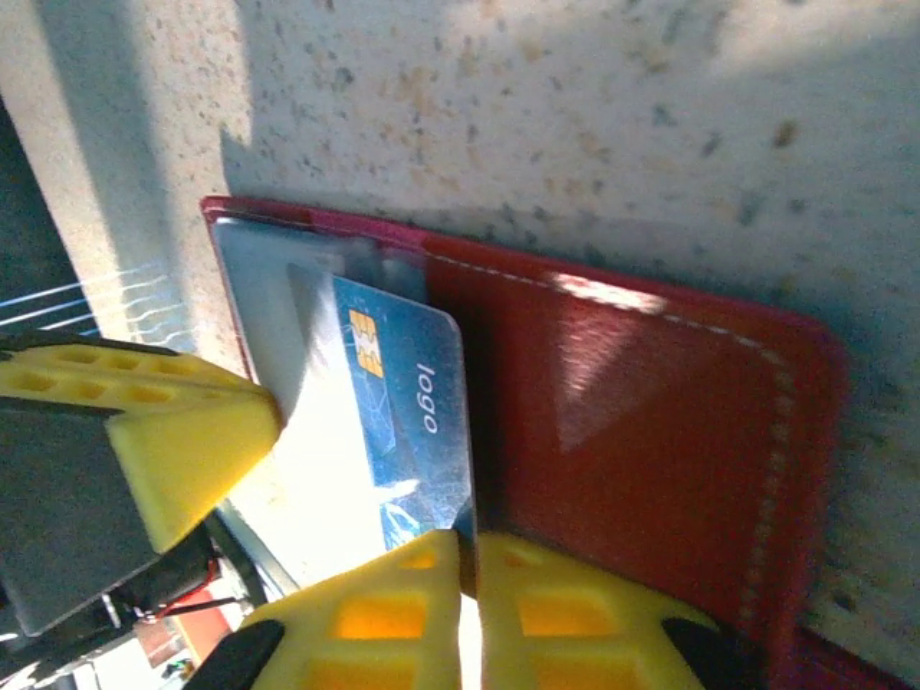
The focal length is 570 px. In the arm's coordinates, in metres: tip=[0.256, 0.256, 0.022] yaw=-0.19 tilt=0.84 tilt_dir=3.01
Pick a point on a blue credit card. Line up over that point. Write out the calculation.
Blue credit card: pixel (408, 388)
Going straight down, the gripper lands at: (528, 517)
Offset right in the image ≈ -0.013 m
Offset up in the image ≈ 0.027 m
Image right, in the arm's axes = (cos(yaw), sin(yaw)) = (cos(-0.19), sin(-0.19)) = (0.982, -0.189)
Image up, in the arm's axes = (-sin(yaw), cos(yaw)) = (0.189, 0.982)
Move = offset right · image right + offset up · image up = -0.013 · (0.982, -0.189) + 0.027 · (0.189, 0.982) = (-0.008, 0.029) m
Target = tip + move = (0.256, 0.256) + (-0.008, 0.029) = (0.248, 0.285) m
Distance to move = √((-0.008)² + 0.029²) = 0.030 m
Lined up already (within 0.02 m)? 0.030 ≥ 0.02, so no
